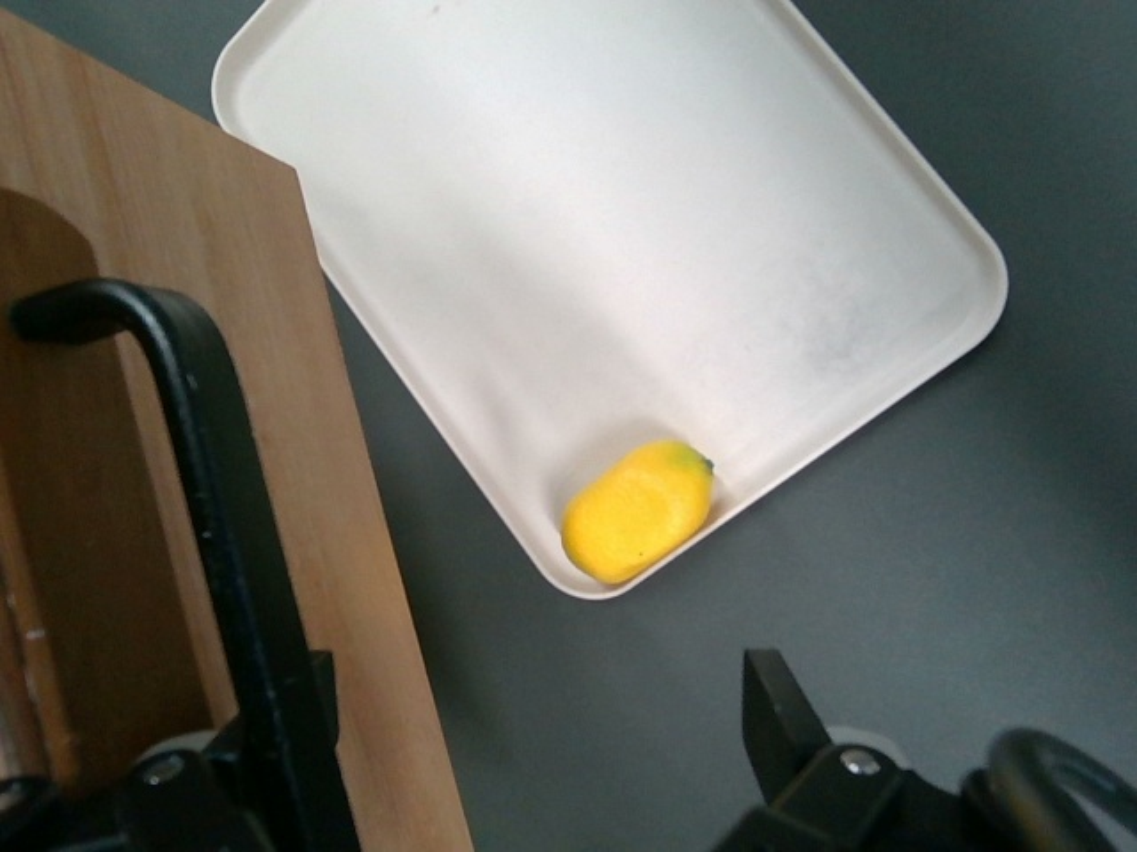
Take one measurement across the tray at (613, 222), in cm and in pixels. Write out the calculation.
True size ≈ 26.9 cm
Opposite edges: (380, 346), (814, 34)
Size in pixels = √((814 − 380)² + (346 − 34)²) = 535 px
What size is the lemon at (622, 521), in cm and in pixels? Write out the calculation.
True size ≈ 7.9 cm
Opposite edges: (572, 560), (705, 460)
Size in pixels = √((705 − 572)² + (560 − 460)²) = 166 px
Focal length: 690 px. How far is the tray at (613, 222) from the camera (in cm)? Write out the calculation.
Depth = focal length × true size ÷ size in pixels = 690 × 26.9 ÷ 535 = 34.7 cm
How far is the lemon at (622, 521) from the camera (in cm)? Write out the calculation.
Depth = focal length × true size ÷ size in pixels = 690 × 7.9 ÷ 166 = 32.8 cm
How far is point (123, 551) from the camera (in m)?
0.129
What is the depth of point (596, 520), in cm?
32.0
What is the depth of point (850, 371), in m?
0.329
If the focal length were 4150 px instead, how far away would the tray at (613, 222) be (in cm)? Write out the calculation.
Depth = focal length × true size ÷ size in pixels = 4150 × 26.9 ÷ 535 = 208.7 cm
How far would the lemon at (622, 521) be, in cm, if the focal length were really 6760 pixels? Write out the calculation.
Depth = focal length × true size ÷ size in pixels = 6760 × 7.9 ÷ 166 = 321.7 cm
